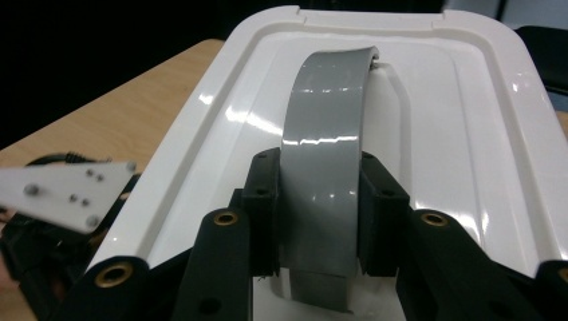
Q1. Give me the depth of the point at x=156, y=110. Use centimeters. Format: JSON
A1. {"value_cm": 51.2}

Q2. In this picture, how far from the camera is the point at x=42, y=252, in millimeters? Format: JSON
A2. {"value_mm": 201}

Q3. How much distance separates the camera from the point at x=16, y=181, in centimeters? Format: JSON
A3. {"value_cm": 17.5}

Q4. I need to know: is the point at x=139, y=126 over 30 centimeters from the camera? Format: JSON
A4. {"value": true}

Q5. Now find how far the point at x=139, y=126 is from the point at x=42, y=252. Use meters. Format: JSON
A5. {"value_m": 0.312}

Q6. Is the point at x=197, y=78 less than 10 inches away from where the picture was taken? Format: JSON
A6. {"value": false}

